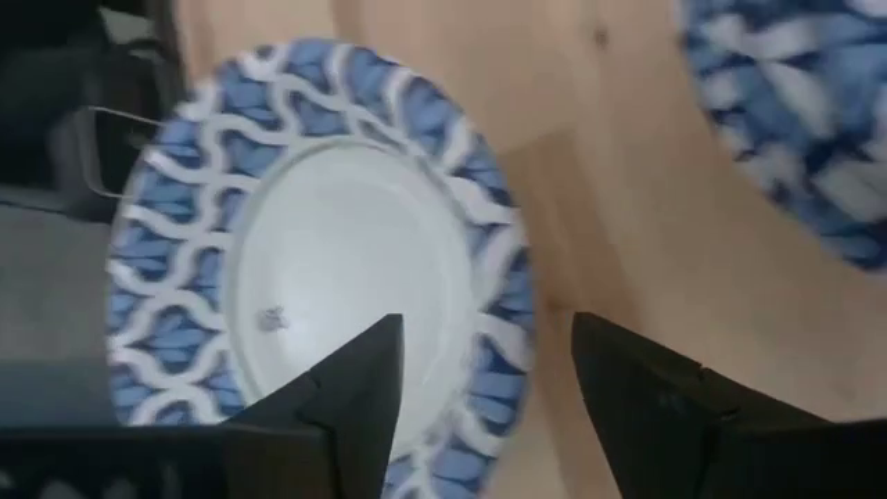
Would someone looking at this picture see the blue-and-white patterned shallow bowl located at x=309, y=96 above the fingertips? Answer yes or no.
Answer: Yes.
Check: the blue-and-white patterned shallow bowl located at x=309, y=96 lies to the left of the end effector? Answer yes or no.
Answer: yes
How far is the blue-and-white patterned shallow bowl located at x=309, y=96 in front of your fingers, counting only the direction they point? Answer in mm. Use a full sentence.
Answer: Along the gripper's pointing direction, the blue-and-white patterned shallow bowl located at x=309, y=96 lies ahead of the fingertips by 72 millimetres.
